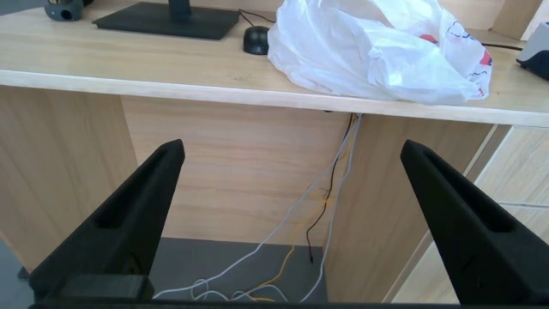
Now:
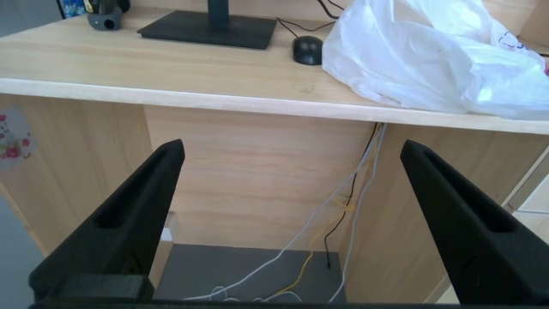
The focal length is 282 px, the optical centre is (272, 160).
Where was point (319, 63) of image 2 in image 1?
[266, 53]
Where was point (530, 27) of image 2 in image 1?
[501, 19]
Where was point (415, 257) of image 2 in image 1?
[382, 249]
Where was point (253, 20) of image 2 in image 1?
[218, 12]
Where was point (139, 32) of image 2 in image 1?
[94, 22]
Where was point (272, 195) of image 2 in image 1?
[252, 188]
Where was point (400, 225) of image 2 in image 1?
[370, 218]
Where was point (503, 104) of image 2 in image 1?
[414, 88]
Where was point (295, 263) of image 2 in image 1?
[276, 257]
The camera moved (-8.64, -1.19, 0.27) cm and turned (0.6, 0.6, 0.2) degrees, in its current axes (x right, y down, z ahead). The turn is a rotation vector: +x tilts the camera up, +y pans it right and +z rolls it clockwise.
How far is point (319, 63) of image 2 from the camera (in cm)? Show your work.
Match in image 1: (266, 53)
Lens distortion: small
Without the rotation = (266, 53) rotated by (-0.6, -0.6, -0.2) degrees = (263, 56)
Shift in x = 263 - 319 = -56 px
Pixels from centre = 263 - 272 = -9 px
Depth = (focal length * move right - pixels from centre * move ahead) / shift = (282 * (-8.64) - (-9) * 0.27) / (-56) = (-2436.48 - (-2.43)) / (-56) = -2434.05 / (-56) = 43.5 cm
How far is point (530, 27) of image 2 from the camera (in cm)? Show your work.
Match in image 1: (501, 19)
Lens distortion: small
Without the rotation = (501, 19) rotated by (-0.6, -0.6, -0.2) degrees = (495, 23)
Shift in x = 495 - 530 = -35 px
Pixels from centre = 495 - 272 = 223 px
Depth = (focal length * move right - pixels from centre * move ahead) / shift = (282 * (-8.64) - 223 * 0.27) / (-35) = (-2436.48 - 60.21) / (-35) = -2496.69 / (-35) = 71.3 cm
